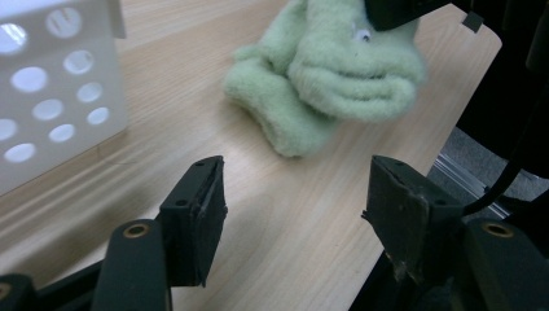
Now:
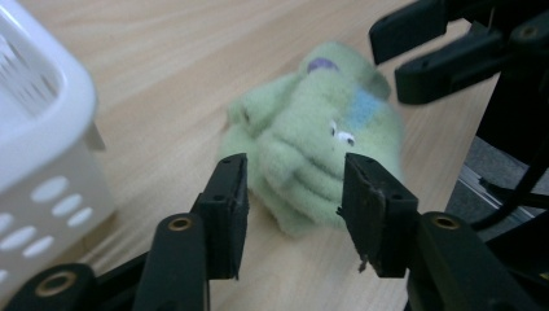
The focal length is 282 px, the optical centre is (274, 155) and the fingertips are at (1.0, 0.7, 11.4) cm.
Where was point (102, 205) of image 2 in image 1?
[118, 111]
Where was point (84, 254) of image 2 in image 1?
[97, 161]
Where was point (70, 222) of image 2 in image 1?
[90, 117]
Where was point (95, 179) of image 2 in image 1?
[114, 75]
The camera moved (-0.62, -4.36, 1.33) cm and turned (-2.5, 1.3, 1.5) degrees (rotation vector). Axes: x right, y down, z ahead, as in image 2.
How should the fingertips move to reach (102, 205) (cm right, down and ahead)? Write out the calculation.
Same point in image 1: (118, 111)
Lens distortion: small
Without the rotation = (118, 111) rotated by (2.5, -1.3, -1.5) degrees = (107, 102)
Parallax in y = 102 - 205 = -103 px
Pixels from centre = 102 - 155 = -53 px
Depth = (focal length * move down - pixels from centre * move ahead) / parallax = (282 * (-4.36) - (-53) * 1.33) / (-103) = (-1229.52 - (-70.49)) / (-103) = -1159.03 / (-103) = 11.3 cm
Right of the camera = (x - centre x) * depth / focal length = (102 - 274) * 11.3 / 282 = -6.9 cm
Down from the camera = (y - centre y) * depth / focal length = (205 - 155) * 11.3 / 282 = 2.0 cm
From the fingertips = (right, down, depth) - fingertips = (-6.9, 2.0, 11.3) - (1.0, 0.7, 11.4) = (-7.9, 1.3, -0.1) cm
Between the fingers? no
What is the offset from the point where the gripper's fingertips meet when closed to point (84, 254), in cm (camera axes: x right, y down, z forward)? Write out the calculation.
Same point in image 1: (97, 161)
Lens distortion: small
Without the rotation = (97, 161) rotated by (2.5, -1.3, -1.5) degrees = (88, 153)
Parallax in y = 153 - 254 = -101 px
Pixels from centre = 153 - 155 = -2 px
Depth = (focal length * move down - pixels from centre * move ahead) / parallax = (282 * (-4.36) - (-2) * 1.33) / (-101) = (-1229.52 - (-2.66)) / (-101) = -1226.86 / (-101) = 12.1 cm
Right of the camera = (x - centre x) * depth / focal length = (84 - 274) * 12.1 / 282 = -8.2 cm
Down from the camera = (y - centre y) * depth / focal length = (254 - 155) * 12.1 / 282 = 4.2 cm
From the fingertips = (right, down, depth) - fingertips = (-8.2, 4.2, 12.1) - (1.0, 0.7, 11.4) = (-9.2, 3.5, 0.7) cm
Between the fingers? no
